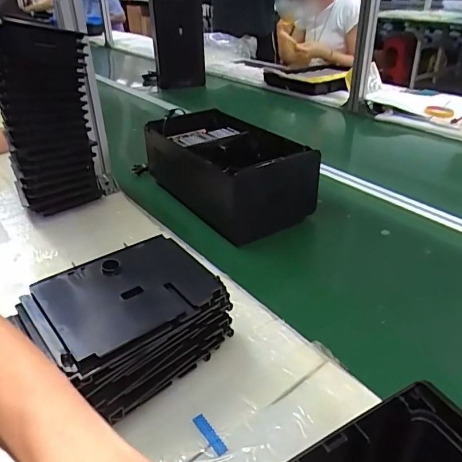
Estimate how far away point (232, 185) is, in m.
0.799
